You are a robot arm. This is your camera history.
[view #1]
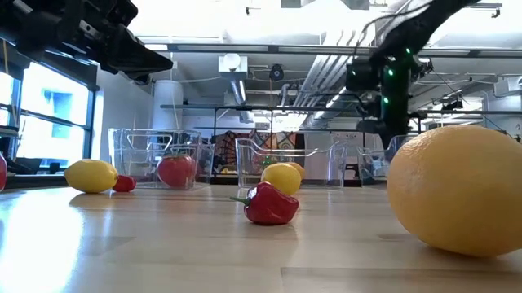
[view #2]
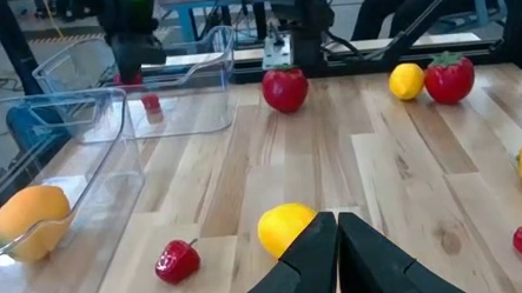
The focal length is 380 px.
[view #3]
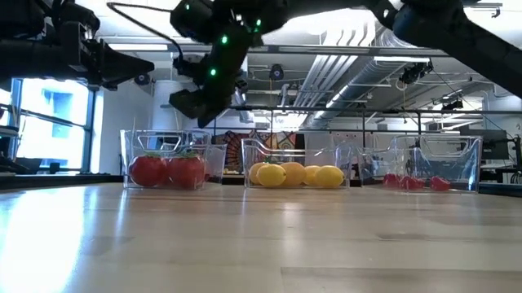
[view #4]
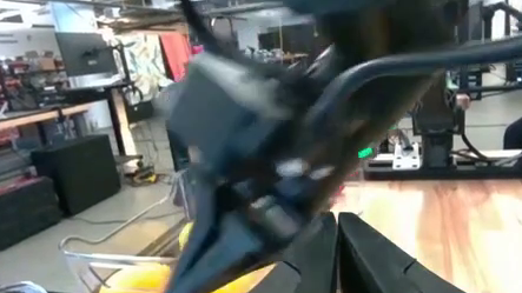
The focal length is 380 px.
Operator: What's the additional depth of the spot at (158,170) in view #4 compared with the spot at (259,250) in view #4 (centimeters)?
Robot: 385.9
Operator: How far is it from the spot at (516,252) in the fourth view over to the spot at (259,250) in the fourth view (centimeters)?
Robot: 37.7
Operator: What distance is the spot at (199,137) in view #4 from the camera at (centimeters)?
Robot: 14.7
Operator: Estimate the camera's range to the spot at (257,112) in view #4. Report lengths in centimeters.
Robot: 14.0
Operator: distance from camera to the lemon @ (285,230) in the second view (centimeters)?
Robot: 31.2
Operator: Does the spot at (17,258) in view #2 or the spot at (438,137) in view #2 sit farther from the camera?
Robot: spot at (438,137) in view #2
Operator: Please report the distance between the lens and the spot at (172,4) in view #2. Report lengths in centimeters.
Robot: 161.2
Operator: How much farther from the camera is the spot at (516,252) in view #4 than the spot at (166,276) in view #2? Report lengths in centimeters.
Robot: 8.2
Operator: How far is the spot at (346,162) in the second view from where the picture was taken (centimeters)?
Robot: 44.4
